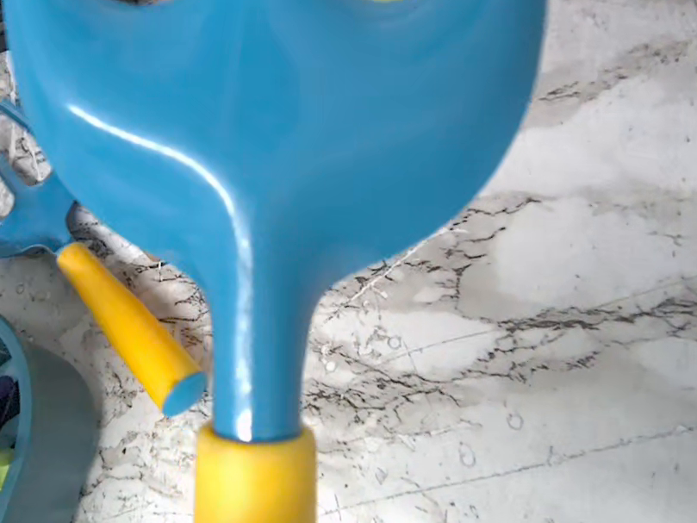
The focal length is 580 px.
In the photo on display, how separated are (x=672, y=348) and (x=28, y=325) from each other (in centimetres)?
30.3

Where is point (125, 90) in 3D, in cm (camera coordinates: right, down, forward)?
(-2.9, -2.1, 7.2)

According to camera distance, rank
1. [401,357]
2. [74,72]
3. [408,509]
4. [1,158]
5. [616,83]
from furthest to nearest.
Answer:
[1,158]
[616,83]
[401,357]
[408,509]
[74,72]

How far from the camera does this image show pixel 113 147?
0.07 metres

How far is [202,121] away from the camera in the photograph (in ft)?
0.23

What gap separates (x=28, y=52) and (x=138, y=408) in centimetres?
22.5

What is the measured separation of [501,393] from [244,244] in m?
0.19

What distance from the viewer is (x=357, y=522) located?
0.770ft

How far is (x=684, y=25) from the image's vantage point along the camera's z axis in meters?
0.28

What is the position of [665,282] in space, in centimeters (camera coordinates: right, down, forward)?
(11.7, 0.8, 24.7)

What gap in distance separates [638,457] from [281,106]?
0.683 feet

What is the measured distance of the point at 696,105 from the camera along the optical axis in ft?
0.88

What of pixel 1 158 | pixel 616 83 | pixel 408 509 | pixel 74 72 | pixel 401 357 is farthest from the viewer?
pixel 1 158

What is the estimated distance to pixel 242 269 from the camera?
7.2cm

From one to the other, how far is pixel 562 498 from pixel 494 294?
77 mm

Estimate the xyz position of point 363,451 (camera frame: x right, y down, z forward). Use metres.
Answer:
(0.004, 0.074, 0.244)

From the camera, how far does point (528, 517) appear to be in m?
0.23

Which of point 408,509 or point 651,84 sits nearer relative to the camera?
point 408,509

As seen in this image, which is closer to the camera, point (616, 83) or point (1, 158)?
point (616, 83)

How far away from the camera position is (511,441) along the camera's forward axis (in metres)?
0.24

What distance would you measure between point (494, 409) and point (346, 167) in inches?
7.38

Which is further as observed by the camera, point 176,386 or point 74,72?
point 176,386

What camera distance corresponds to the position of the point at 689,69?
273 millimetres
